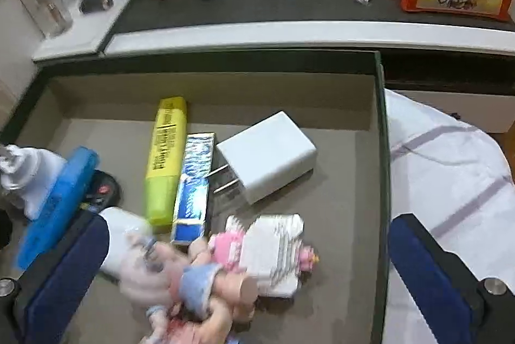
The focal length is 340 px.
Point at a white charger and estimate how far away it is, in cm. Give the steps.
Position in the image: (268, 155)
Edge pixels: (243, 131), (276, 190)
Size in the image = √((276 − 243)² + (190 − 131)²) = 68 px
Actual size ≈ 4.2 cm
Depth = focal length × actual size ÷ size in the image = 340 × 4.2 ÷ 68 = 21.0 cm
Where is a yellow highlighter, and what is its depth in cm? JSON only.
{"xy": [169, 130], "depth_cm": 23.8}
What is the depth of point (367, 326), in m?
0.126
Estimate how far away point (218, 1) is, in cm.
91.8
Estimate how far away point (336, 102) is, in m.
0.223
